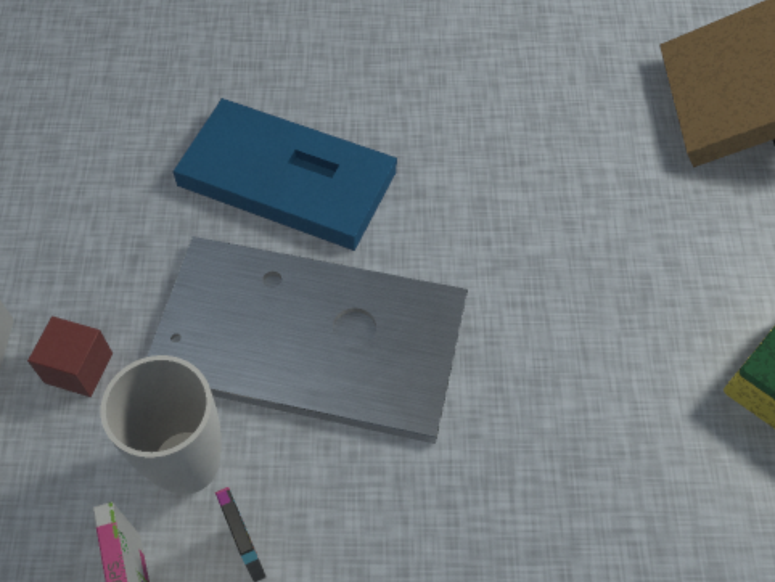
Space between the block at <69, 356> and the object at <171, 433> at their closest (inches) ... 1.9
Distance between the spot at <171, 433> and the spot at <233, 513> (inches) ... 3.6
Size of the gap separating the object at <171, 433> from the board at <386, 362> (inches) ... 0.9
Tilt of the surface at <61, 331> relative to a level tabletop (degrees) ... 0
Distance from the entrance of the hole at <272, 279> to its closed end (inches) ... 0.2
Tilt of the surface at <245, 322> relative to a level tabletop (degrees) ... 0
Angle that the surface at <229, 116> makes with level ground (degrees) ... 0
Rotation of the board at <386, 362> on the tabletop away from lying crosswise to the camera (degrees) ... 12
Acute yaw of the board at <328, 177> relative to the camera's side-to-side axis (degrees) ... 23
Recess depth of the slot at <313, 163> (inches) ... 0.3
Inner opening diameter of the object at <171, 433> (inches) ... 1.9
